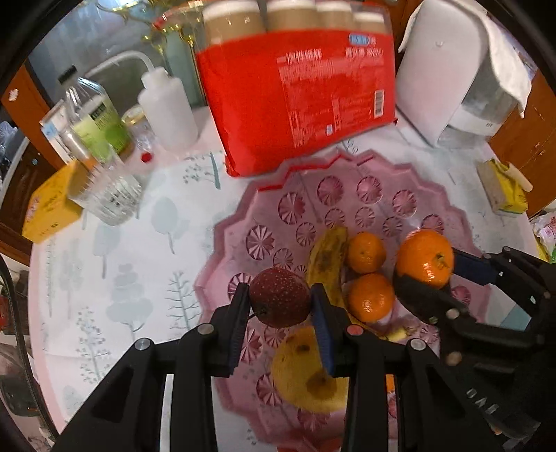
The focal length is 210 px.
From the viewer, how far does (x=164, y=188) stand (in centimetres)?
25.3

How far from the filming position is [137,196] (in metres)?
0.242

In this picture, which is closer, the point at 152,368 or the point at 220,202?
the point at 152,368

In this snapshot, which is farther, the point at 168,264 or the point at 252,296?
the point at 168,264

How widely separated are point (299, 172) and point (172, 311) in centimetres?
18.8

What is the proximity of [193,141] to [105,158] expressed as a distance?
149 mm

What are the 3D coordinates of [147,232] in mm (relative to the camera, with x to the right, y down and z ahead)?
(-160, -5, 229)

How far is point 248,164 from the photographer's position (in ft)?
0.742

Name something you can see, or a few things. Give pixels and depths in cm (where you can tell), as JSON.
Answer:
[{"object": "banana", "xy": [328, 257], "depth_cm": 18.0}, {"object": "white squeeze bottle", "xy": [169, 108], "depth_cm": 21.0}, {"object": "dark red speckled fruit", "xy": [280, 298], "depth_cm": 10.2}, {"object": "white appliance", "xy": [455, 70]}, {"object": "pink glass fruit plate", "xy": [348, 195]}, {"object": "yellow box", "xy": [49, 209]}]

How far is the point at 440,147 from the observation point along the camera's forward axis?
289 mm

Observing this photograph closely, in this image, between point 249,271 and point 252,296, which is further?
point 249,271

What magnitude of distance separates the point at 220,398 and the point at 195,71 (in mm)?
457

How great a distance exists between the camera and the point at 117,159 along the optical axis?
0.625ft

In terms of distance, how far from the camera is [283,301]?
10.2 cm

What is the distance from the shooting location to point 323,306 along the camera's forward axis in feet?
0.308

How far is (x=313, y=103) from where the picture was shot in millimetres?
195

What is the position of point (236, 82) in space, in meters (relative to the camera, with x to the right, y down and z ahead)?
(-0.036, -0.135, 0.152)

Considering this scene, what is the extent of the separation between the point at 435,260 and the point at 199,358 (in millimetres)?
134
